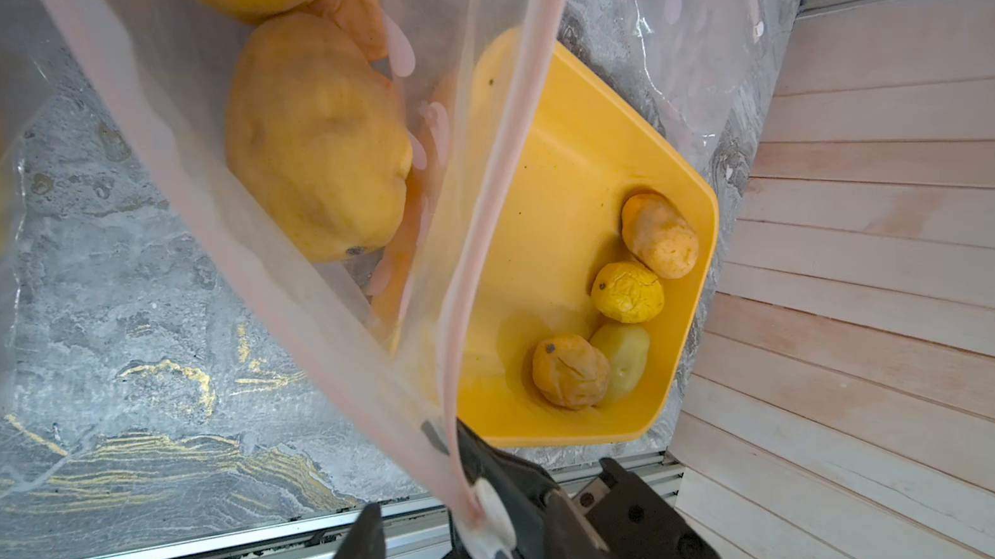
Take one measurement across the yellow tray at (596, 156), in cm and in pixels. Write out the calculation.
Physical size ≈ 25.0 cm
Opposite edges: (538, 445), (644, 120)
Size in pixels = √((644 − 538)² + (445 − 120)²) = 342 px
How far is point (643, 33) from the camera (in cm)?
41.4
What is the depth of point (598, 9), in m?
0.370
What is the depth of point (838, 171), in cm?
60.5
